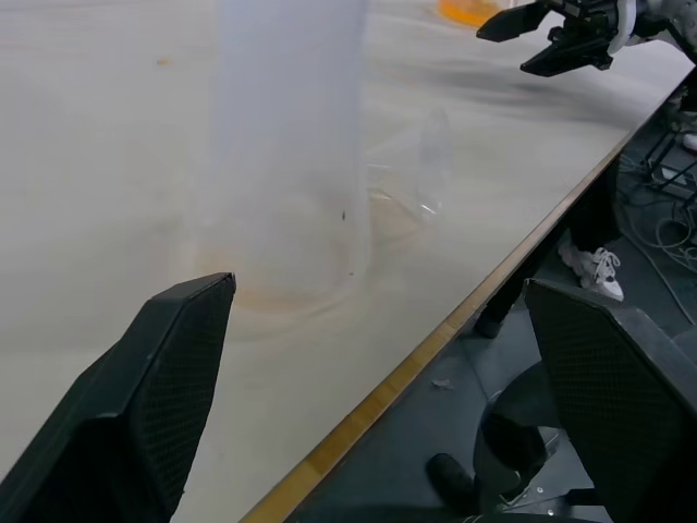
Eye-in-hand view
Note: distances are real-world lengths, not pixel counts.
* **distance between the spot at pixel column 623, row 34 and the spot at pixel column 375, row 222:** 30 centimetres
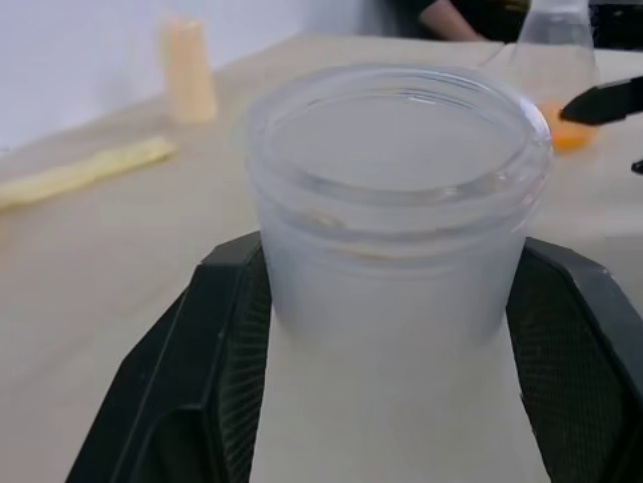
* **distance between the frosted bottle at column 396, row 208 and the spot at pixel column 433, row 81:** 4 centimetres
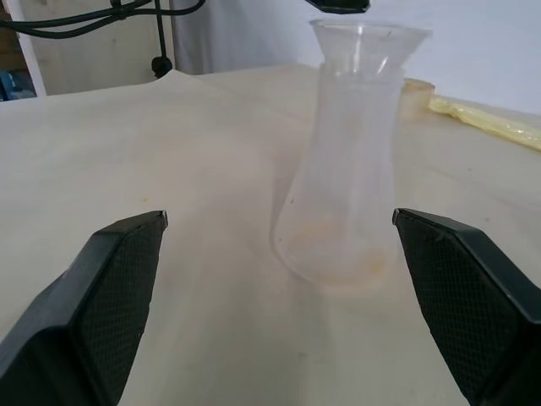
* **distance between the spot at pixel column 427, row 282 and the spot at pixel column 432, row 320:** 1 centimetre
